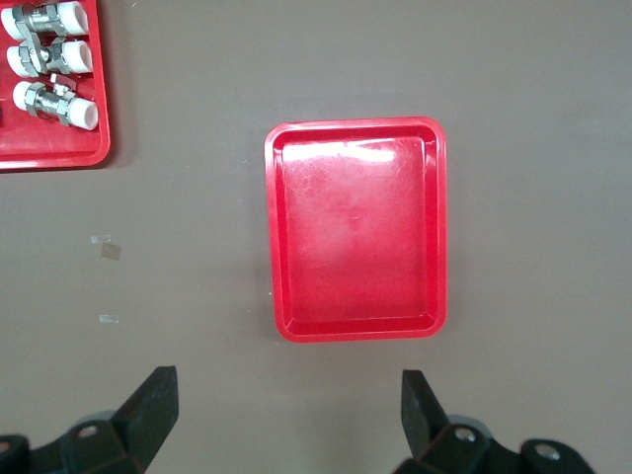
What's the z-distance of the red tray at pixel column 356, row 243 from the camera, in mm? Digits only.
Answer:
601
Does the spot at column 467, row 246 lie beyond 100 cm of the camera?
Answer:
no
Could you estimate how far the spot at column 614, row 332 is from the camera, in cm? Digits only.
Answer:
61.7
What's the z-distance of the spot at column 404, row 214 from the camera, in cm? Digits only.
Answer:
59.5
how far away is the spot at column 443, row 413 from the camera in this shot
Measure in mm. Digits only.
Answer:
118
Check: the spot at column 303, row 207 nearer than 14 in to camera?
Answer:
no
